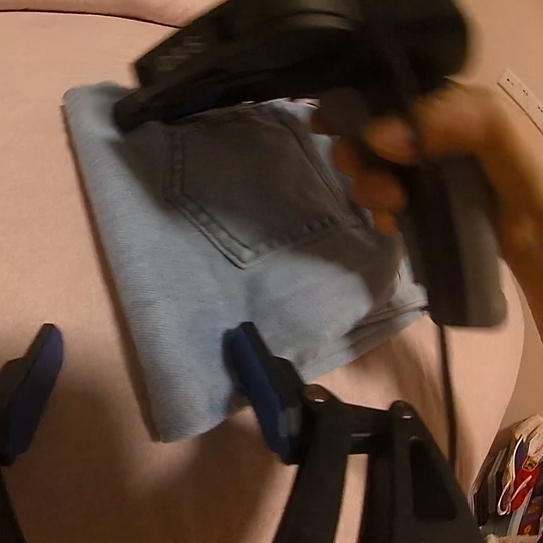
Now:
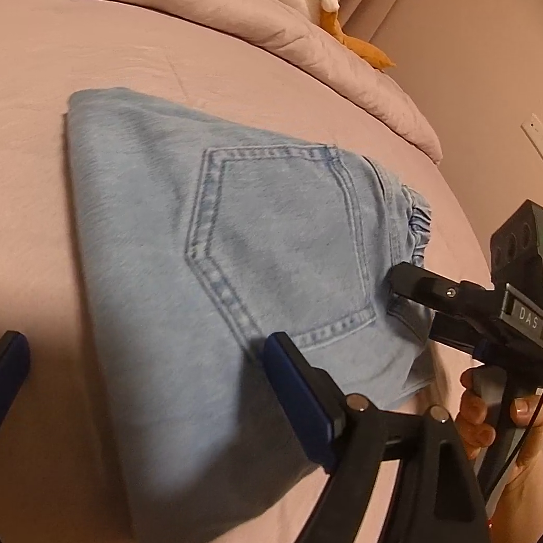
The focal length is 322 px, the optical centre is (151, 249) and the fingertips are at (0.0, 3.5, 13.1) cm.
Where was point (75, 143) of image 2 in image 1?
[75, 125]
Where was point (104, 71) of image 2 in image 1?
[91, 70]
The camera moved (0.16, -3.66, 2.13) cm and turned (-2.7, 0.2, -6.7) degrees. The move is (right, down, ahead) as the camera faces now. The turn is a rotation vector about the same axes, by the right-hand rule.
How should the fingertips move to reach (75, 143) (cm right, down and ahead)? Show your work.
Same point in image 1: (75, 125)
Lens distortion: too large to triangulate
Depth: about 13.4 cm
Right of the camera: about -3.4 cm
Down from the camera: about -4.7 cm
Offset = (right, down, depth) - fingertips = (-3.4, -4.7, 13.4) - (0.0, 3.5, 13.1) = (-3.4, -8.2, 0.3) cm
Between the fingers? no
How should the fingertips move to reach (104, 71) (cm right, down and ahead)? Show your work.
Same point in image 1: (91, 70)
Lens distortion: too large to triangulate
Depth: about 21.3 cm
Right of the camera: about -3.5 cm
Down from the camera: about -13.3 cm
Offset = (right, down, depth) - fingertips = (-3.5, -13.3, 21.3) - (0.0, 3.5, 13.1) = (-3.5, -16.8, 8.2) cm
Between the fingers? no
